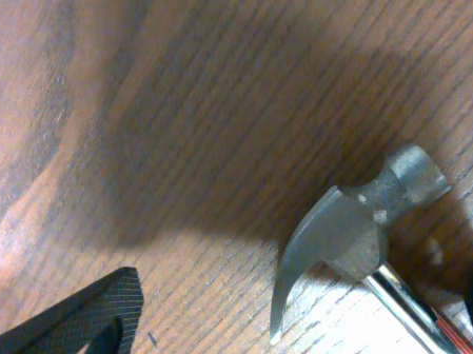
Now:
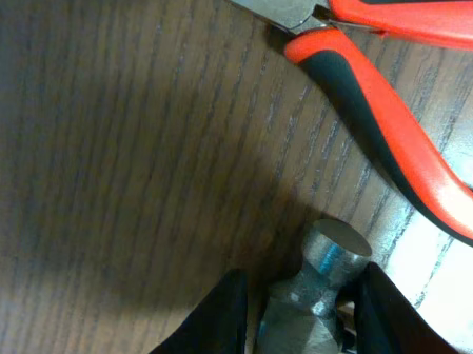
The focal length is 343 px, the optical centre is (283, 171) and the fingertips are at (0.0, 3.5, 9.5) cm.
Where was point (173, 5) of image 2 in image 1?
[463, 88]
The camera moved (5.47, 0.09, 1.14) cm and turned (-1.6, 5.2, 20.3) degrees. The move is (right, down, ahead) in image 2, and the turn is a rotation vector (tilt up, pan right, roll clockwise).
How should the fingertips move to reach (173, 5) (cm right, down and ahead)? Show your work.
In image 1: (463, 88)
Lens distortion: small
Without the rotation = (463, 88) rotated by (1.6, -5.2, -20.3) degrees = (387, 31)
Parallax in x = 387 - 173 = 214 px
Pixels from centre = 387 - 283 = 104 px
Depth = (focal length * move right - pixels from centre * move ahead) / parallax = (343 * 5.47 - 104 * 1.14) / 214 = (1876.21 - 118.56) / 214 = 1757.65 / 214 = 8.2 cm
Right of the camera = (x - centre x) * depth / focal length = (173 - 283) * 8.2 / 343 = -2.6 cm
Down from the camera = (y - centre y) * depth / focal length = (5 - 171) * 8.2 / 343 = -4.0 cm
Offset = (right, down, depth) - fingertips = (-2.6, -4.0, 8.2) - (0.0, 3.5, 9.5) = (-2.6, -7.5, -1.3) cm
Would closing now pinch that exact spot? no
